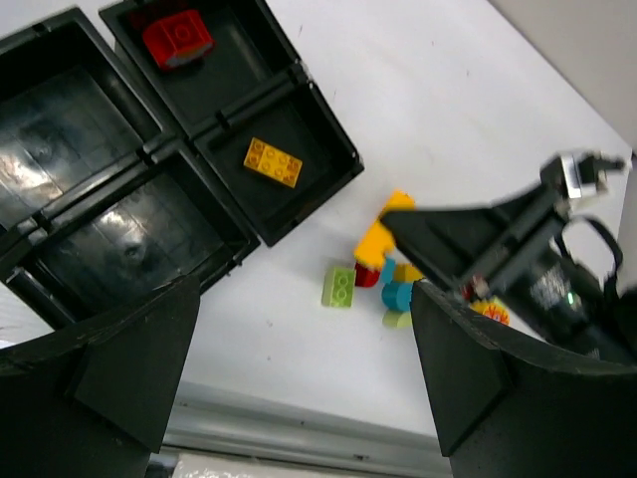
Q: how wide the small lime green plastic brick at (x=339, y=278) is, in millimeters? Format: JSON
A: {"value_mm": 38}
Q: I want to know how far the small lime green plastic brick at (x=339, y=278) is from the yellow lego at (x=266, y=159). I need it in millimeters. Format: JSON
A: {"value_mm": 164}
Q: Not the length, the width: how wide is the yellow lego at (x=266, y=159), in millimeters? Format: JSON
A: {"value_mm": 32}
